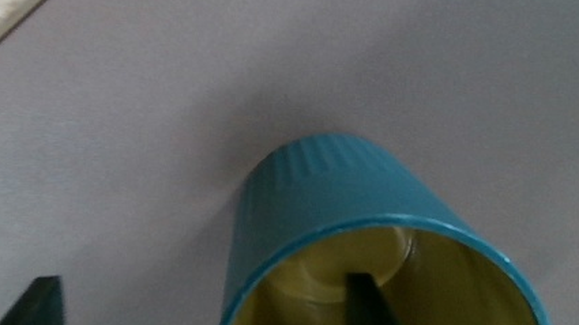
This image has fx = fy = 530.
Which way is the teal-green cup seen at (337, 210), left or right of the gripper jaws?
right
